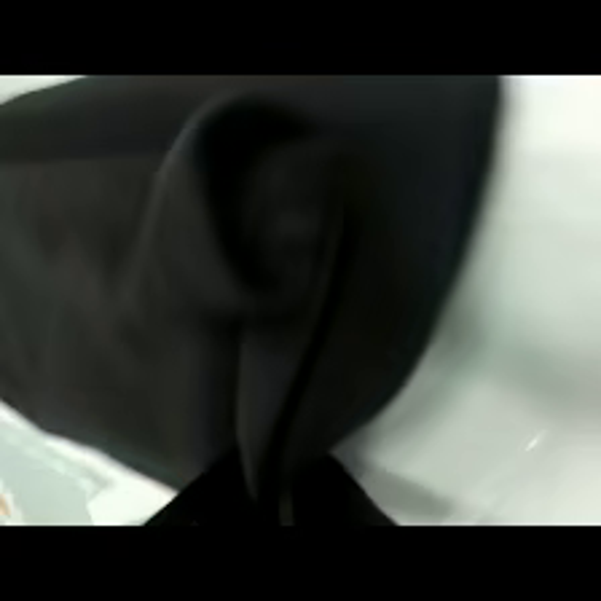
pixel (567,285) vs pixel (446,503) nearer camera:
Pixel (567,285).
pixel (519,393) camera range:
15.0 centimeters.
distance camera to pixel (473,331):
15.3 centimeters.
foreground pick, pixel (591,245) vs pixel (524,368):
Pixel (591,245).
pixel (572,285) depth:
12.7 centimeters.
